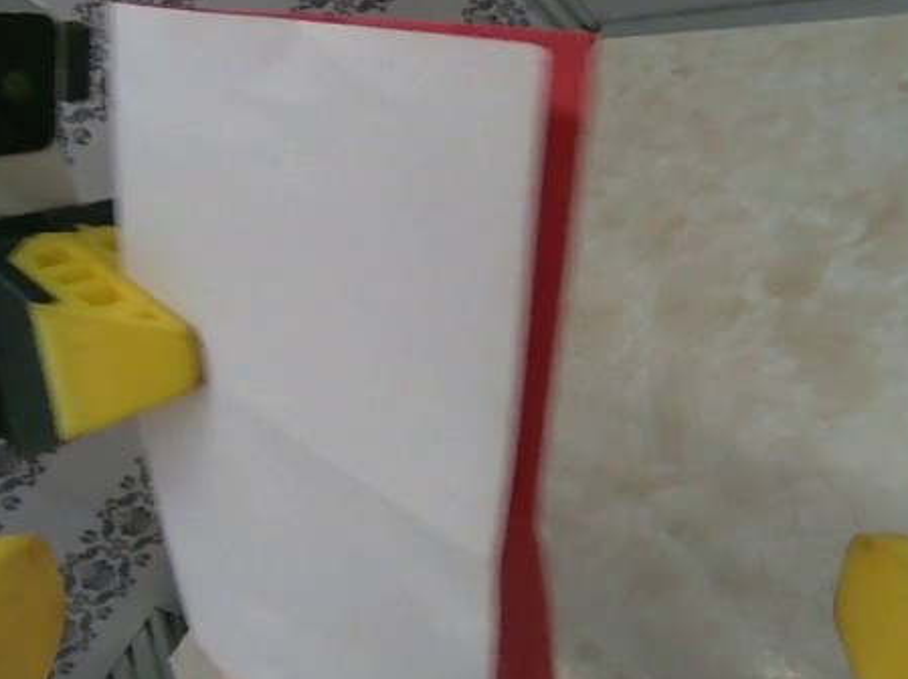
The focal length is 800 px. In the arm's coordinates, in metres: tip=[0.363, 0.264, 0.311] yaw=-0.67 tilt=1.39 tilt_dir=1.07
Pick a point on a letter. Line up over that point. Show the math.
Letter: pixel (328, 389)
Spot straight below the gripper: below the image
Error right in the image ≈ -0.038 m
Error up in the image ≈ 0.057 m
Image right, in the arm's axes = (cos(yaw), sin(yaw)) = (cos(-0.67), sin(-0.67)) = (0.784, -0.621)
Image up, in the arm's axes = (-sin(yaw), cos(yaw)) = (0.621, 0.784)
Move = error right × image right + error up × image up = -0.038 × (0.784, -0.621) + 0.057 × (0.621, 0.784) = (0.006, 0.068) m
Goal = tip + move = (0.363, 0.264) + (0.006, 0.068) = (0.369, 0.332) m
Length of the move = √(0.006² + 0.068²) = 0.068 m
Lined up already (within 0.02 m)? 0.068 ≥ 0.02, so no
